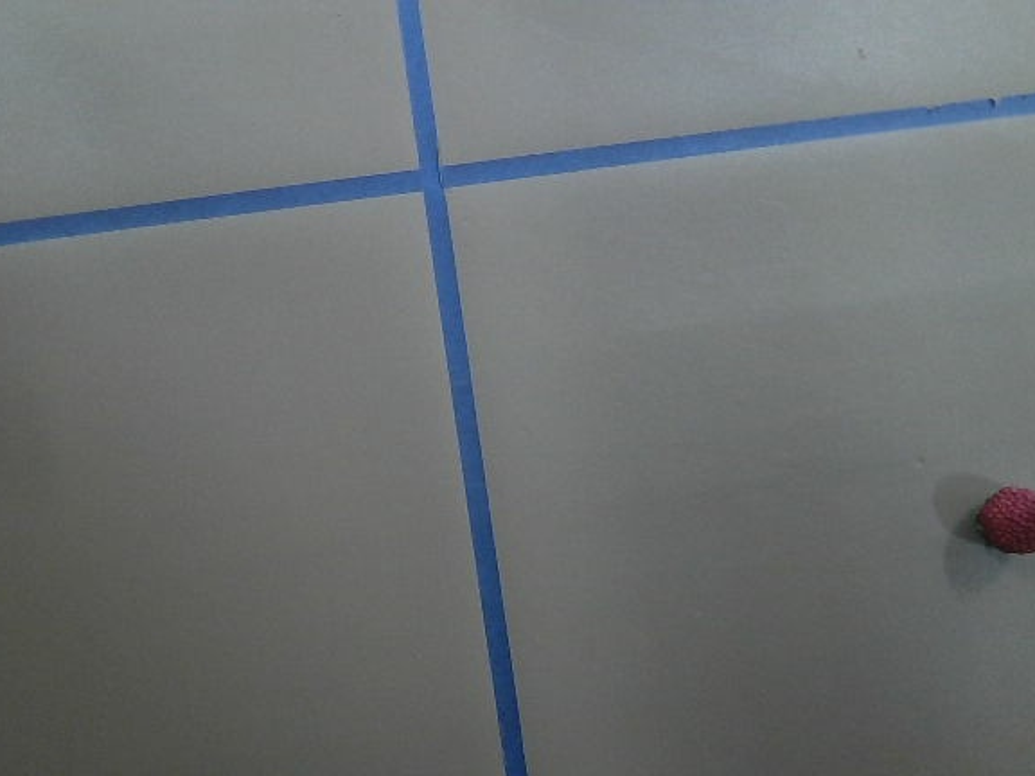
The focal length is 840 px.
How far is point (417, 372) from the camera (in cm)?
38.3
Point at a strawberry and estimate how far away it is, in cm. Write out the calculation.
Pixel: (1012, 512)
Opposite edges: (1008, 487), (1008, 552)
Size in pixels = 552 - 487 = 65 px
Real size ≈ 3.0 cm
Depth = focal length * real size / size in pixels = 840 * 3.0 / 65 = 38.8 cm
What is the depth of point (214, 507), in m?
0.379
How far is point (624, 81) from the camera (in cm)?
38.7
